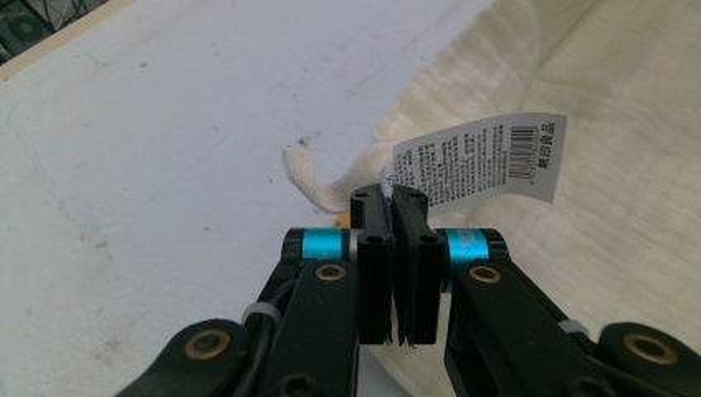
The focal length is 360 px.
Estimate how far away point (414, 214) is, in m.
0.085
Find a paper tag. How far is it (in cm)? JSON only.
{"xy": [483, 154], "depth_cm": 11.4}
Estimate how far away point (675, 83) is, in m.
0.169
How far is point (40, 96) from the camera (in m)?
0.261
